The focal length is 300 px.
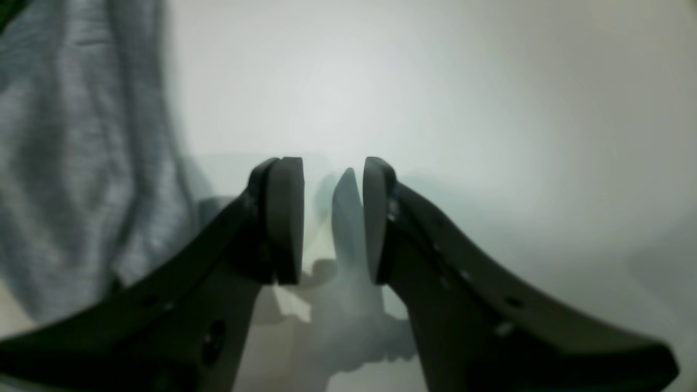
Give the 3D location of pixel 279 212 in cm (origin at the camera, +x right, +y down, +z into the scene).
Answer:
(-1.9, 0.4, 8.3)

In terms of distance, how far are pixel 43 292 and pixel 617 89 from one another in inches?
11.24

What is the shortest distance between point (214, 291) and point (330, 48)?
0.109 meters

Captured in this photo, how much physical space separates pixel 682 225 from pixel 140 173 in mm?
288

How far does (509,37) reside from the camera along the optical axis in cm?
14.1

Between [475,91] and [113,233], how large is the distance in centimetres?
17.4

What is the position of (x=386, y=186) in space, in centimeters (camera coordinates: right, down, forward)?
(1.1, -0.3, 8.7)

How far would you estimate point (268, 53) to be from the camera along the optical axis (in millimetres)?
126

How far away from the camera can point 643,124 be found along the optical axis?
6.25 inches

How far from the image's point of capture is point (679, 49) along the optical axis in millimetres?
156

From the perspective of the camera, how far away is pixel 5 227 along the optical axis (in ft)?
0.378

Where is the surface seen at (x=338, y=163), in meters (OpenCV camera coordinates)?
(-0.005, -0.015, 0.137)

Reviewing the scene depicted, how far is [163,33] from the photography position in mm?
119

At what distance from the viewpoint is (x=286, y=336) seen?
0.479ft

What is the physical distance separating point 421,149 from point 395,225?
7.1 cm

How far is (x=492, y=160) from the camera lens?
149mm

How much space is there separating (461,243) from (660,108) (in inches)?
7.00

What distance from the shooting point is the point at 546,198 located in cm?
15.6
